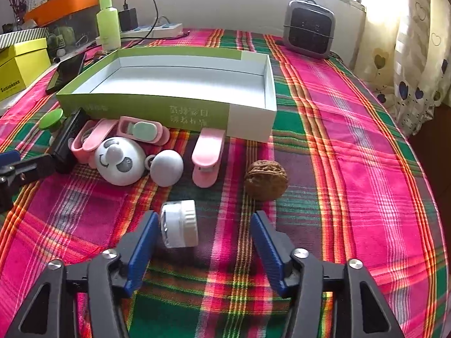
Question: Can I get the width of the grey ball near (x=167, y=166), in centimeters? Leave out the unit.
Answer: 2.6

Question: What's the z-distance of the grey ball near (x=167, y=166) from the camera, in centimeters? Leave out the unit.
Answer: 13.0

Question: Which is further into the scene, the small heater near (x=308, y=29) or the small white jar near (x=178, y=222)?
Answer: small heater

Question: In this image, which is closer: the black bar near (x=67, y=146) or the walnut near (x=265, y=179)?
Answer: walnut

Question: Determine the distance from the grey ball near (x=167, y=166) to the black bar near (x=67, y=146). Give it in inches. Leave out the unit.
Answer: 4.0

